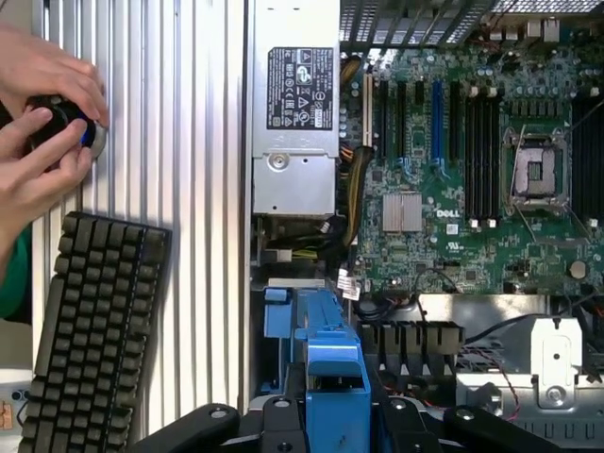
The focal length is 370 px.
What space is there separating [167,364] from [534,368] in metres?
0.397

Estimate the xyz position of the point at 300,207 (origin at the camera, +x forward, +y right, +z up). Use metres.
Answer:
(0.280, -0.001, 0.018)

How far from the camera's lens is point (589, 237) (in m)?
0.369

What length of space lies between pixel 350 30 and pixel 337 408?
1.278ft

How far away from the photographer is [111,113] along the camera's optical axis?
1.472 ft

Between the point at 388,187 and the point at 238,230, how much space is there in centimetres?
18.4

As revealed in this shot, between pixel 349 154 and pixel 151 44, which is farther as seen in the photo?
pixel 151 44

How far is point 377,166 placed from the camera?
1.382ft

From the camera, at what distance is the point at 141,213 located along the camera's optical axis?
0.449 m

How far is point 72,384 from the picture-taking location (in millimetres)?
415

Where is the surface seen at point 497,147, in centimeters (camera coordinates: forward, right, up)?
(41.6, 22.2, 9.4)

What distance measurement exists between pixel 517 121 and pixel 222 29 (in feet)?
1.192

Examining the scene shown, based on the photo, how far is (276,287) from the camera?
28.9 cm

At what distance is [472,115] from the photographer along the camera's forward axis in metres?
0.417

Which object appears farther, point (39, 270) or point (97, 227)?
point (39, 270)

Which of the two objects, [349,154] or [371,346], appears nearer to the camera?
[371,346]

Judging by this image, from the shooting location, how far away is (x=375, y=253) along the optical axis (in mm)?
421

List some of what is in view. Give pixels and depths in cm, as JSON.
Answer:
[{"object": "disk", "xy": [336, 396], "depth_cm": 10.4}, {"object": "keyboard", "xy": [90, 330], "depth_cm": 42.0}]
